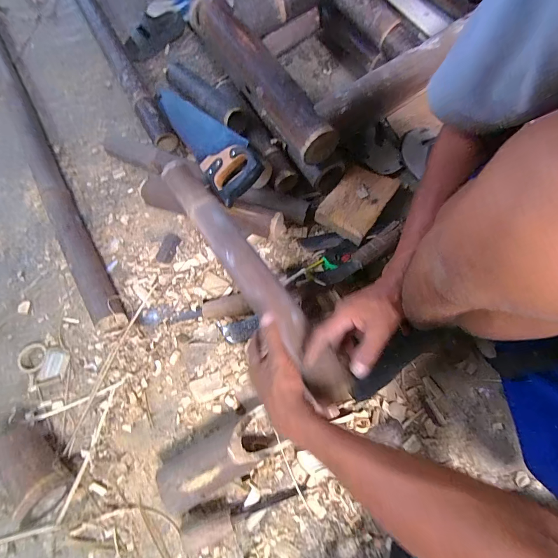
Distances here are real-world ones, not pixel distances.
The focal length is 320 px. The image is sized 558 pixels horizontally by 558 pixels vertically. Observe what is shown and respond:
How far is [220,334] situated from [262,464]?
242mm

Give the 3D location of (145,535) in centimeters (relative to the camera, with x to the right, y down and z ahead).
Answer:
(-22.0, 42.3, 50.7)

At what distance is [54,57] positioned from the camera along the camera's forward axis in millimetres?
889

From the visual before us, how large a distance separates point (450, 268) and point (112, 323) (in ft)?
2.074

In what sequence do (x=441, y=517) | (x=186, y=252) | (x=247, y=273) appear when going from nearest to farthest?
(x=441, y=517)
(x=247, y=273)
(x=186, y=252)

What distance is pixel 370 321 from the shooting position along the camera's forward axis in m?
0.406

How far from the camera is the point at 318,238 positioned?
0.682 metres

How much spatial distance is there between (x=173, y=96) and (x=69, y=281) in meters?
0.509

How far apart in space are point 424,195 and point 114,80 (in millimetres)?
890

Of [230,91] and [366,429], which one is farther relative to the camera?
[230,91]

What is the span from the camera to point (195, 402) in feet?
1.881

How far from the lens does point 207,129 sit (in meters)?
0.703

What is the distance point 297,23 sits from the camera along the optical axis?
80.5 cm

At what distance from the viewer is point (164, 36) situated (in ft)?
2.949

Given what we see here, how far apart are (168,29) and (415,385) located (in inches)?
43.55

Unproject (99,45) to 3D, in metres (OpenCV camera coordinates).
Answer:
(-0.492, -0.637, 0.864)

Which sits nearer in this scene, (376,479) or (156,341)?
(376,479)

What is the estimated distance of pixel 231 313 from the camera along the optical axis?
0.626 meters

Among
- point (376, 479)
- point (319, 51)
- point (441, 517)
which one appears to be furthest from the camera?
point (319, 51)

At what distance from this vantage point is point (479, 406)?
554 mm

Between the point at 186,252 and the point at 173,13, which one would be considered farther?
the point at 173,13

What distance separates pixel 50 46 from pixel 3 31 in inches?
5.60

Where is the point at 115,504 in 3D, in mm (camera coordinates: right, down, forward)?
(-276, 381, 518)
